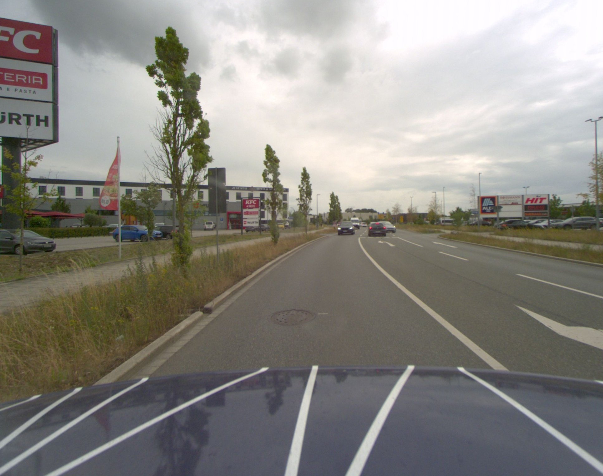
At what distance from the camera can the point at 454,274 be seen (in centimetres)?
819

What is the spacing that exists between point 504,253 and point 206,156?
556 inches

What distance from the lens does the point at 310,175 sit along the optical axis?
2847 centimetres

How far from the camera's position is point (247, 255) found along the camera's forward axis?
45.4 ft

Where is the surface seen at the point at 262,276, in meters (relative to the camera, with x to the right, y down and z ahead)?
(-1.20, 1.19, 9.04)

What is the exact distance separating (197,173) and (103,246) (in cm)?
2094

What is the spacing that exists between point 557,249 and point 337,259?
1131 centimetres

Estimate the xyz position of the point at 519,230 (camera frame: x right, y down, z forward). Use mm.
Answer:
(20126, -714, 25000)

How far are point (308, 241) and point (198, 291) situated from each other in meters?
16.5

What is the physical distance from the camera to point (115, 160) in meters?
16.9

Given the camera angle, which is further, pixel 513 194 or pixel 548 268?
pixel 513 194

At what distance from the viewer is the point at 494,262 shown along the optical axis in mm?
10764

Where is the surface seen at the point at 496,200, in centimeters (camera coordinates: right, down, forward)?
(2467, -472, 3437)

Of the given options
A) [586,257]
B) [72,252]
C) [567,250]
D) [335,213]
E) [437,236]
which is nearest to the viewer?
[586,257]

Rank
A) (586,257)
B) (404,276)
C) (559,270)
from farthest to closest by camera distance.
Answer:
1. (586,257)
2. (559,270)
3. (404,276)

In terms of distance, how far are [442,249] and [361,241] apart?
21.7 ft

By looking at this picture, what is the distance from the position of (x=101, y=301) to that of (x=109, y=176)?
14385mm

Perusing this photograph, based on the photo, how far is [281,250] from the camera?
1496 cm

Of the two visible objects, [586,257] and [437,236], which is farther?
[437,236]

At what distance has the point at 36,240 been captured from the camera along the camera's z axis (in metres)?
17.3

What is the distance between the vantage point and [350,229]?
34.4m

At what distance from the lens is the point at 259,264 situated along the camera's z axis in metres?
10.6

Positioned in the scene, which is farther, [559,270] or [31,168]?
[31,168]
